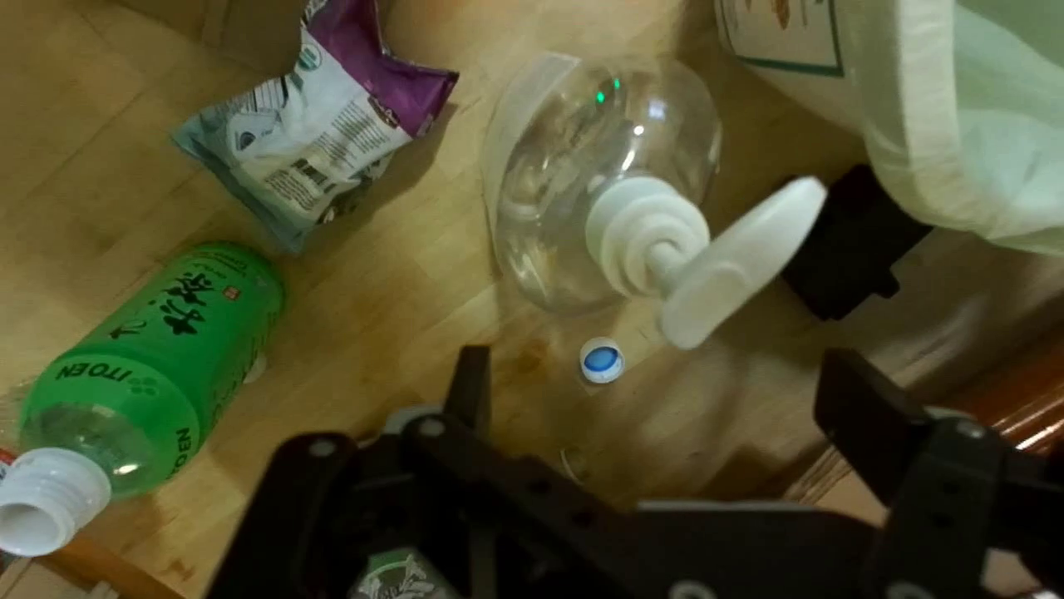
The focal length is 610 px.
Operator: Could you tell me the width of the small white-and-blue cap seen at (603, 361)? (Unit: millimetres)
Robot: 32 millimetres
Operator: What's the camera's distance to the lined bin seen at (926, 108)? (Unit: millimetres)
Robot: 179 millimetres
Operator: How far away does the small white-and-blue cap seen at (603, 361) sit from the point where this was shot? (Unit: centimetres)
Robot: 43.7 centimetres
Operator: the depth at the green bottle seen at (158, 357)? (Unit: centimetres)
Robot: 25.1 centimetres
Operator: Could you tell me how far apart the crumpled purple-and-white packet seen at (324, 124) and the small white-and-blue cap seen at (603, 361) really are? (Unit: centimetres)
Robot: 24.4 centimetres
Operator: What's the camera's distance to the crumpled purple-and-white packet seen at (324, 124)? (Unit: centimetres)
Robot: 29.2 centimetres
